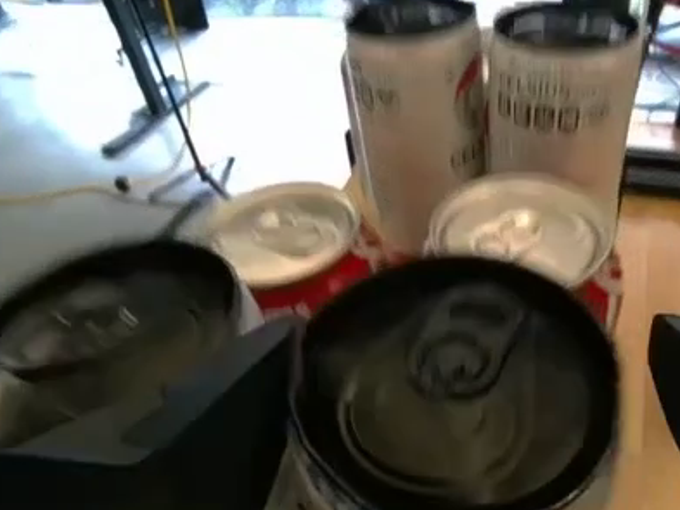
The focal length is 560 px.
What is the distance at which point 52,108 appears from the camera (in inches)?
128.53

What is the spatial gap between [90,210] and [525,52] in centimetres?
244.8

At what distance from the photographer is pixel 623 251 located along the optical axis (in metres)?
0.51

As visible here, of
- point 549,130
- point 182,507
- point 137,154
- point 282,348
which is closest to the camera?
point 182,507

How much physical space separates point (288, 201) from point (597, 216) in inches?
3.92

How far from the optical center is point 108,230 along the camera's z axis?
7.450 feet

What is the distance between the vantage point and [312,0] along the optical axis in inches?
139.90

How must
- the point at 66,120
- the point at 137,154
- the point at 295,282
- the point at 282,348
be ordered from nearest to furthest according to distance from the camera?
1. the point at 282,348
2. the point at 295,282
3. the point at 137,154
4. the point at 66,120

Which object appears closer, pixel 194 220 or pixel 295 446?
pixel 295 446

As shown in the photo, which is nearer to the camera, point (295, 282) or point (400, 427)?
point (400, 427)

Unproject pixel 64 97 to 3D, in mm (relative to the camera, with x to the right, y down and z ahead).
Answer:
(-1516, -884, 3343)

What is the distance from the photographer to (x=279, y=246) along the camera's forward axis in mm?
177

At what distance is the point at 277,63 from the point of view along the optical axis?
3250 mm

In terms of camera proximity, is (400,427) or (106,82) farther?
(106,82)

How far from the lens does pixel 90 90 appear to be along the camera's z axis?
10.987 ft

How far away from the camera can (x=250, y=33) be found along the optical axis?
3.67m

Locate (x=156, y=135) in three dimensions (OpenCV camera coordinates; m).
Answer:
(-0.859, -0.572, 2.805)

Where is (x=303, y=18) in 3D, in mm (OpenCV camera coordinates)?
(-230, -1573, 3736)

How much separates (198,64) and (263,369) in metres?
3.60

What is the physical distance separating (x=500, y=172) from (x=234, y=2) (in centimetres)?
397.6

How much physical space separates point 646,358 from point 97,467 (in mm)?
459

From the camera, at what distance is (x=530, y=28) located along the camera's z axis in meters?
0.20

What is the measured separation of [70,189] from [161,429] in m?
2.75
